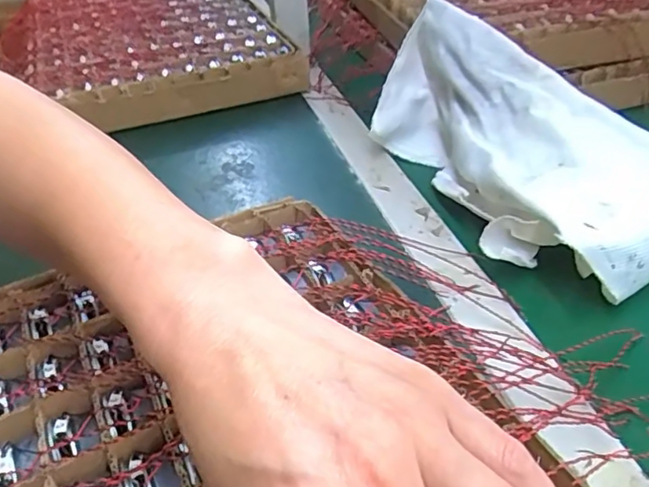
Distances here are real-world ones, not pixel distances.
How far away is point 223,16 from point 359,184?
407mm

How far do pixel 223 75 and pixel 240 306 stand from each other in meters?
0.476

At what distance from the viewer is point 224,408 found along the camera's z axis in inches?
6.82

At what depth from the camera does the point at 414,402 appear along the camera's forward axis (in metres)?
0.170

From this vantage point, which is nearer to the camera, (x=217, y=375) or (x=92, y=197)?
(x=217, y=375)

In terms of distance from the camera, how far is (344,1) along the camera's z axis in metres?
0.830

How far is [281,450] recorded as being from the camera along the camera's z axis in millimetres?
157

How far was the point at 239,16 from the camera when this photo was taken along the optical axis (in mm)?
777

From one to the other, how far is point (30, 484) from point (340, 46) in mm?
591

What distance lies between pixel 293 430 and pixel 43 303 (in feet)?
0.783

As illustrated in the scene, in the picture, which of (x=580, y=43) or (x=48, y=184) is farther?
(x=580, y=43)

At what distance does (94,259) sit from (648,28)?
54.5 cm

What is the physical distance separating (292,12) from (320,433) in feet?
2.167

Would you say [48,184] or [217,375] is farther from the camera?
[48,184]

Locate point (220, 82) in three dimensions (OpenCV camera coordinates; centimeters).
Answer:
(-11.0, -16.9, 62.0)

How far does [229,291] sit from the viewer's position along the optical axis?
19.9cm

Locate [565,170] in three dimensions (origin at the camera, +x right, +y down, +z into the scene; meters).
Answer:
(0.175, -0.053, 0.412)

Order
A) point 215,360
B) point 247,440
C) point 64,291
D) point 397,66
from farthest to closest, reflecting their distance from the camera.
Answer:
point 397,66 > point 64,291 > point 215,360 > point 247,440

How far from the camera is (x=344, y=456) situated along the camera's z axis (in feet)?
0.503

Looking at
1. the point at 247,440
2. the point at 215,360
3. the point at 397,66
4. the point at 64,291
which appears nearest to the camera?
the point at 247,440

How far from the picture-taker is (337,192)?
1.686ft

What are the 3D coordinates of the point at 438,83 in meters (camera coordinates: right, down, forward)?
(0.102, -0.142, 0.514)

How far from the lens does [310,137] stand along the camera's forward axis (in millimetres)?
591
